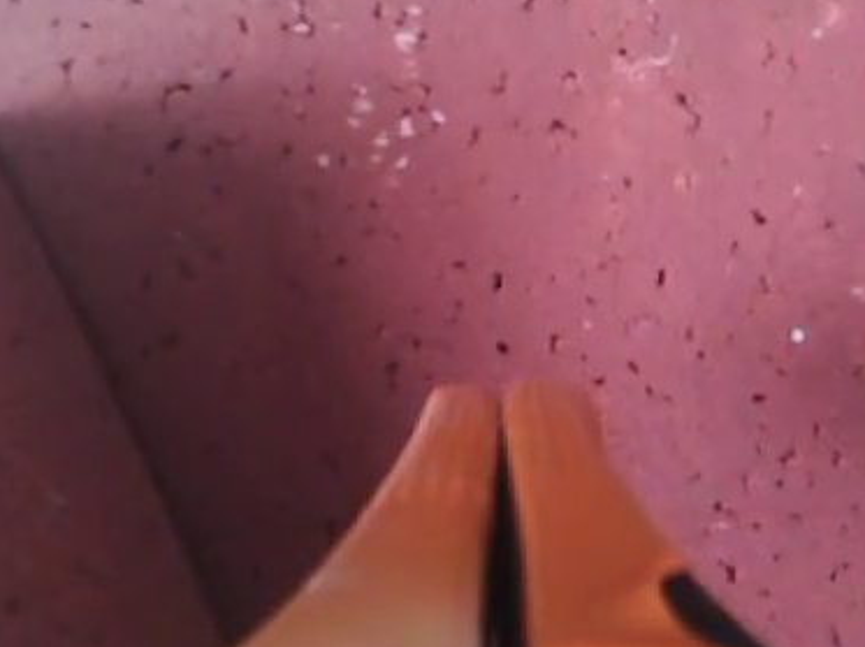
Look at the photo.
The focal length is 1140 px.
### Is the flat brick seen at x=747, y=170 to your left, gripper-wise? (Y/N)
N

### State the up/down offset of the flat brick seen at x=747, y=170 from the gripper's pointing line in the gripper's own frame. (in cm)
up by 1.6

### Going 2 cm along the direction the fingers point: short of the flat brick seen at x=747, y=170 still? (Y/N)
Y

